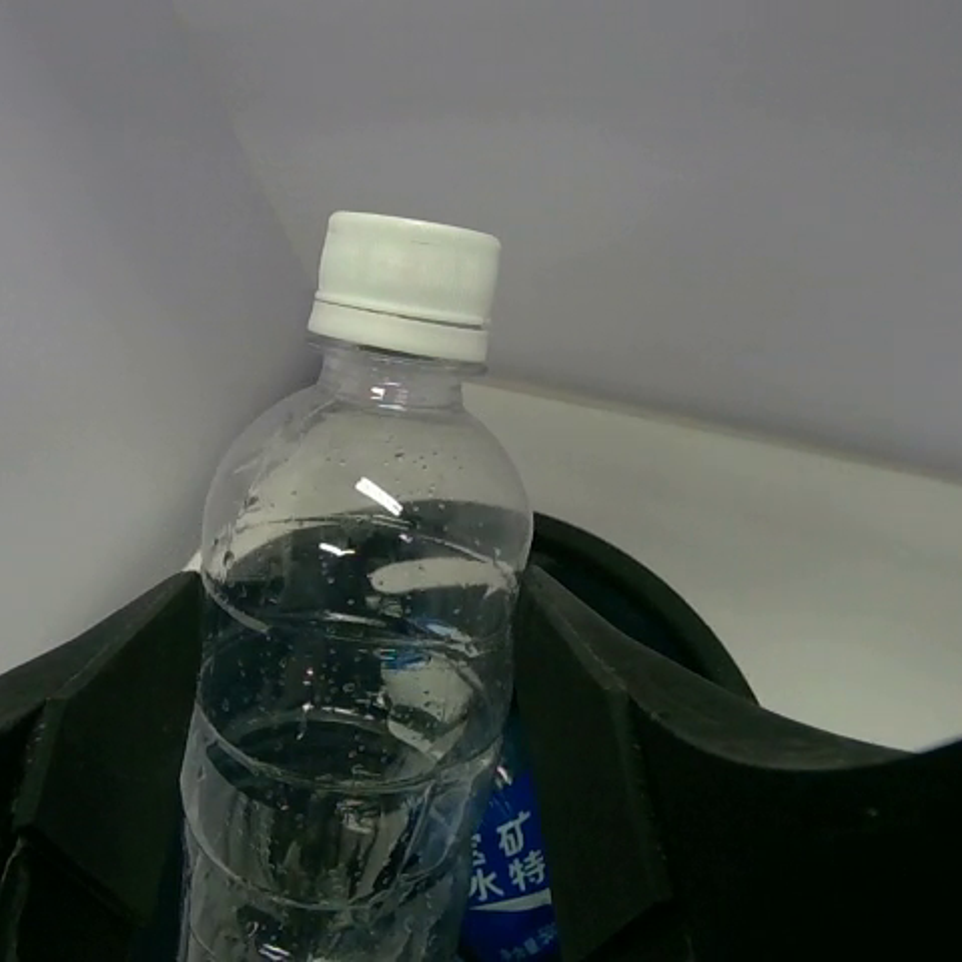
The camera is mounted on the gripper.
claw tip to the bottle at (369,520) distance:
3 centimeters
